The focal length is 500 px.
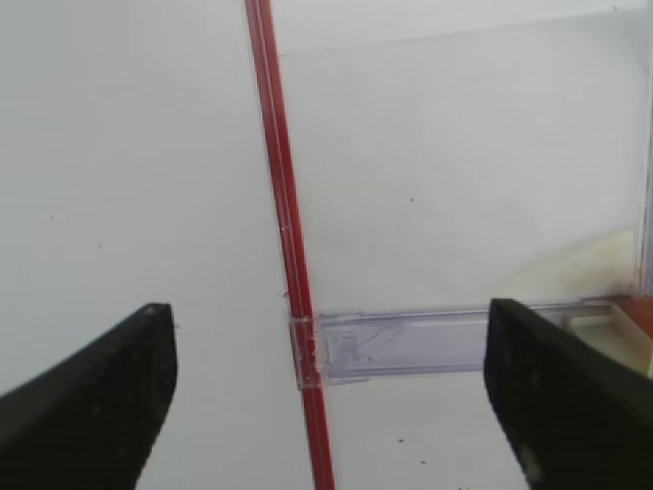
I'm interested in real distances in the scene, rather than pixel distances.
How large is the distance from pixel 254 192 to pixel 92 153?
0.078 metres

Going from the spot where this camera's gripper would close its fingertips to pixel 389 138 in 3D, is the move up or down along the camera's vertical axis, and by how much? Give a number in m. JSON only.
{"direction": "up", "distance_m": 0.065}

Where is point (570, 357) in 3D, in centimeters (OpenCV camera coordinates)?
(4.2, 2.4, 8.8)

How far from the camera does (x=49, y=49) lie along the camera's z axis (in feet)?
0.733

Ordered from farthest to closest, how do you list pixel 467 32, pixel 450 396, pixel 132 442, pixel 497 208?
pixel 450 396
pixel 497 208
pixel 467 32
pixel 132 442

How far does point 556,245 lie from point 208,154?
16.7 cm

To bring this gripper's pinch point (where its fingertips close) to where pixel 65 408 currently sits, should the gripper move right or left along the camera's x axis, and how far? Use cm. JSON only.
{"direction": "left", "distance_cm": 4.0}

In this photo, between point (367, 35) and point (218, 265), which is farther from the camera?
point (218, 265)

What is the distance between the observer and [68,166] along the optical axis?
9.43 inches

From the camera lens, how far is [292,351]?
26.1cm

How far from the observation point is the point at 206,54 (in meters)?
0.219

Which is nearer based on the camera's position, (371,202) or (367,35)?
(367,35)

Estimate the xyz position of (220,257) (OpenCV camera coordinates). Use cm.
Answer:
(-5.3, 1.8, 24.8)

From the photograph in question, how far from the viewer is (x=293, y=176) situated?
23.2 centimetres

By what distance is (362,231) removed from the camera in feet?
0.780

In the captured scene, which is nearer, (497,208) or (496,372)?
(496,372)

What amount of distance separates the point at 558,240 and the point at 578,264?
0.016 m

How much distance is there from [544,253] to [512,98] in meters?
0.074

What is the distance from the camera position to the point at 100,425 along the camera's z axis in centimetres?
8.6

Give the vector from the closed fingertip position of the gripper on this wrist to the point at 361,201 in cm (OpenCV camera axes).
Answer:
(1.5, -3.7, 11.2)

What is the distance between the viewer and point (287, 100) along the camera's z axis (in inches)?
8.74

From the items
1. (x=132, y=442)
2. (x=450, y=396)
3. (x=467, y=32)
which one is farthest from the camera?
(x=450, y=396)

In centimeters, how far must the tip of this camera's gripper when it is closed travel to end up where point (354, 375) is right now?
15.2

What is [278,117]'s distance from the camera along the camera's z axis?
22.4cm

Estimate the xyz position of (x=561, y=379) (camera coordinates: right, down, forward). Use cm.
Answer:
(4.0, 2.7, 8.7)

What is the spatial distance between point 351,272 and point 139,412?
6.01 inches

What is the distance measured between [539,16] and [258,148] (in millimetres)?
130
